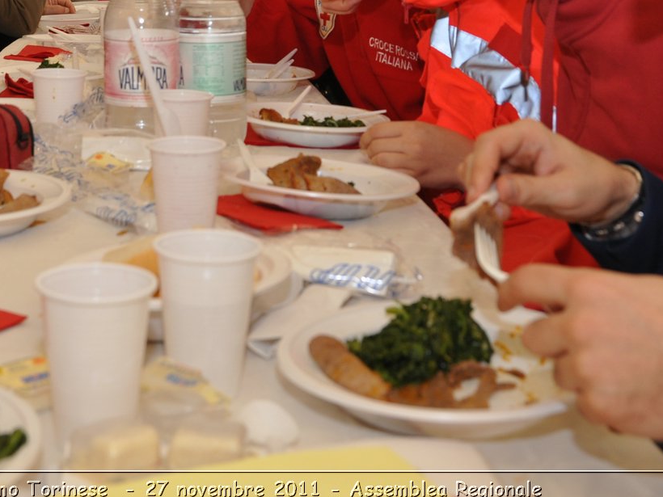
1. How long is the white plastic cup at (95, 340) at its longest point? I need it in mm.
113
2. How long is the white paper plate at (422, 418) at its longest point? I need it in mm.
178
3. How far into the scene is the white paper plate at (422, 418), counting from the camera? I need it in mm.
778
